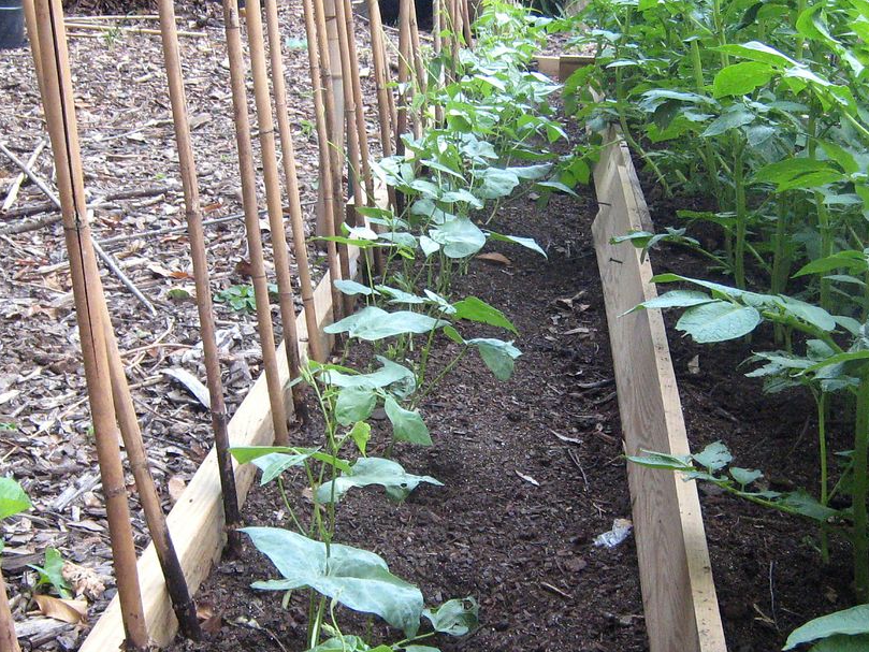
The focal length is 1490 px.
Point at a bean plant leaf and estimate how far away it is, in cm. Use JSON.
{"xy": [338, 575], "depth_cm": 94.9}
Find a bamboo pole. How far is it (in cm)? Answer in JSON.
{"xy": [114, 351], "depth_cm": 98.4}
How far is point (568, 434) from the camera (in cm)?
153.0
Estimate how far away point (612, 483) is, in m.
1.434
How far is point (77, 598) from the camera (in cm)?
119.8
